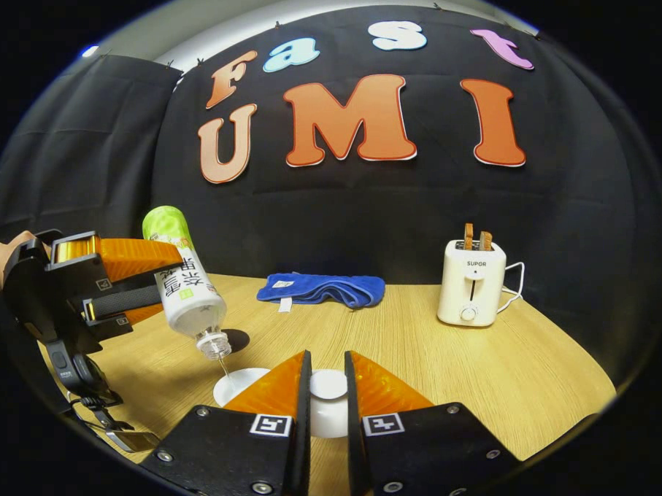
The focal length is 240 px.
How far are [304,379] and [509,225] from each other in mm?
580

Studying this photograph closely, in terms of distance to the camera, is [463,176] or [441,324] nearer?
[441,324]

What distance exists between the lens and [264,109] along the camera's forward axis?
591 millimetres

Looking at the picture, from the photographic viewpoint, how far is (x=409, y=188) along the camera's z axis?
51.5 cm

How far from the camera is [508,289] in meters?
0.468

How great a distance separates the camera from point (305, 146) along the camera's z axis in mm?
576

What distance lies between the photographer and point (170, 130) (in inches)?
29.72

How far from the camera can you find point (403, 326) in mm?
400

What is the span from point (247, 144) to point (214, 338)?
67.1 cm

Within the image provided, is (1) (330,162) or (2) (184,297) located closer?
(2) (184,297)

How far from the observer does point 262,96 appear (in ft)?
1.919

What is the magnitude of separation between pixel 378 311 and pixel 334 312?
0.096 m

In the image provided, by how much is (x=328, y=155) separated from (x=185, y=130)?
2.289 feet

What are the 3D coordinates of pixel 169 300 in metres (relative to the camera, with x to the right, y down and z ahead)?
(-0.147, 0.054, 0.169)

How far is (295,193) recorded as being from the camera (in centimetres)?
62.1

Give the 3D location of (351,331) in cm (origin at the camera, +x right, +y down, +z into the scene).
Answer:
(3.9, 17.6, 40.4)

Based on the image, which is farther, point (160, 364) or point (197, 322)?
point (160, 364)

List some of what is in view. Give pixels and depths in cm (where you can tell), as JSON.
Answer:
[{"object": "cup", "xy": [237, 382]}, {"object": "wooden table", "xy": [439, 362], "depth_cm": 27.2}, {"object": "white lid", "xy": [328, 386], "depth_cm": 10.6}, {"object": "bottle", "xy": [187, 292], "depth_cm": 17.3}, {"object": "cream toaster", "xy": [472, 286], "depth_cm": 32.9}, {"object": "folded blue cloth", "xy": [322, 289], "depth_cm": 54.5}]
